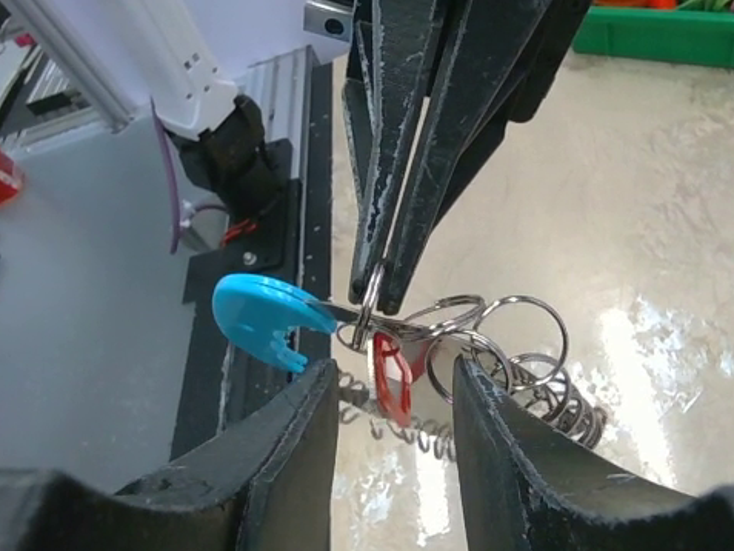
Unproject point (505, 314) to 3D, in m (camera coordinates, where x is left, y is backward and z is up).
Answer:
(-0.119, -0.511, -0.034)

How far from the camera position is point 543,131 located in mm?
620

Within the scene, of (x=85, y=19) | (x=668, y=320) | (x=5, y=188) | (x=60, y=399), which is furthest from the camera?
(x=5, y=188)

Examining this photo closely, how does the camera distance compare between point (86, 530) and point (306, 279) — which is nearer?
point (86, 530)

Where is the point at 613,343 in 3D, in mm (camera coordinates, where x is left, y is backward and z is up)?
(-193, -461, -53)

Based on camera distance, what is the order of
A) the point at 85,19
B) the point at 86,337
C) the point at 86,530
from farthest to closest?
the point at 85,19
the point at 86,337
the point at 86,530

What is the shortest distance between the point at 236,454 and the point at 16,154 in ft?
3.544

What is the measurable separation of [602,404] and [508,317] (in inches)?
4.23

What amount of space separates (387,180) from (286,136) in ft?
2.152

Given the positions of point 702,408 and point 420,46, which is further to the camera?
point 702,408

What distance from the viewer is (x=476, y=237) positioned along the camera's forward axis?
22.50 inches

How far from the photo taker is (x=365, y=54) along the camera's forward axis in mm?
175

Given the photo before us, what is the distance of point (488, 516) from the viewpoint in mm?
89

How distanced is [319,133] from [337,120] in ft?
0.090

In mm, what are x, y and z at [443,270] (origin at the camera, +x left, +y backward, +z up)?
(-72, -562, 5)

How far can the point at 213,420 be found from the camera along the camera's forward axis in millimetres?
547

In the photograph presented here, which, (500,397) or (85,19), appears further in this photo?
(85,19)

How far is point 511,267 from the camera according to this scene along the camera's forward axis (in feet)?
1.764

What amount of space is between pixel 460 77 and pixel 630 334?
38.7 cm

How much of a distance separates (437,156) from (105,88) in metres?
0.892

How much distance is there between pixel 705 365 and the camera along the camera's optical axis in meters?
0.426

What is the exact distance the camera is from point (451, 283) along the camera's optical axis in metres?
0.550

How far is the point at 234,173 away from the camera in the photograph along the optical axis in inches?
24.45
